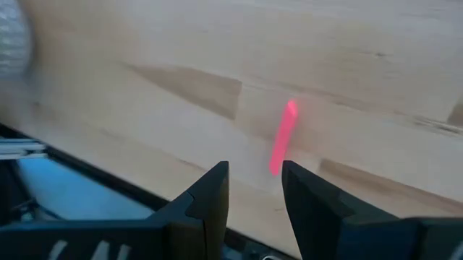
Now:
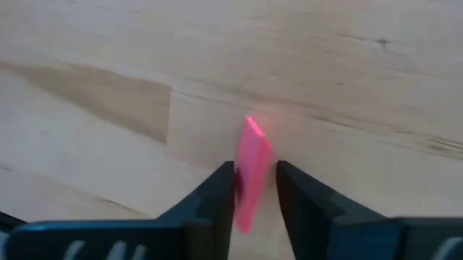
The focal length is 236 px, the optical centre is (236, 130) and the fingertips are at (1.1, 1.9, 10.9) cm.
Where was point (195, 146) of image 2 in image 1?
[254, 121]
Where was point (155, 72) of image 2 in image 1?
[232, 72]
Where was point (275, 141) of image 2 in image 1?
[306, 117]
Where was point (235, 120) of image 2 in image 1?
[281, 103]
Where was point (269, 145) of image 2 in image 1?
[301, 120]
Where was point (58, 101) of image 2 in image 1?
[163, 91]
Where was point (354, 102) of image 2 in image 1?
[361, 92]
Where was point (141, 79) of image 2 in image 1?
[222, 76]
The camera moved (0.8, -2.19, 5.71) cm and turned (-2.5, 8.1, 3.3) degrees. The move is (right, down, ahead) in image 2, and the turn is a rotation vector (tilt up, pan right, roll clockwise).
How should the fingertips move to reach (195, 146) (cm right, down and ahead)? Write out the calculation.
In image 1: (254, 121)
Lens distortion: small
Without the rotation = (254, 121) rotated by (2.5, -8.1, -3.3) degrees = (220, 111)
Shift in y = 111 - 146 = -35 px
Pixels from centre = 111 - 130 = -19 px
Depth = (focal length * move down - pixels from centre * move ahead) / shift = (236 * (-2.19) - (-19) * 5.71) / (-35) = (-516.84 - (-108.49)) / (-35) = -408.35 / (-35) = 11.7 cm
Right of the camera = (x - centre x) * depth / focal length = (195 - 236) * 11.7 / 236 = -2.0 cm
Down from the camera = (y - centre y) * depth / focal length = (146 - 130) * 11.7 / 236 = 0.8 cm
Offset = (right, down, depth) - fingertips = (-2.0, 0.8, 11.7) - (1.1, 1.9, 10.9) = (-3.1, -1.1, 0.8) cm
Between the fingers? maybe
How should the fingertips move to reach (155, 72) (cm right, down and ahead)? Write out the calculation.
In image 1: (232, 72)
Lens distortion: small
Without the rotation = (232, 72) rotated by (2.5, -8.1, -3.3) degrees = (194, 61)
Shift in x = 194 - 155 = 39 px
Pixels from centre = 194 - 236 = -42 px
Depth = (focal length * move right - pixels from centre * move ahead) / shift = (236 * 0.8 - (-42) * 5.71) / 39 = (188.8 - (-239.82)) / 39 = 428.62 / 39 = 11.0 cm
Right of the camera = (x - centre x) * depth / focal length = (155 - 236) * 11.0 / 236 = -3.8 cm
Down from the camera = (y - centre y) * depth / focal length = (72 - 130) * 11.0 / 236 = -2.7 cm
Offset = (right, down, depth) - fingertips = (-3.8, -2.7, 11.0) - (1.1, 1.9, 10.9) = (-4.9, -4.6, 0.1) cm
Between the fingers? no
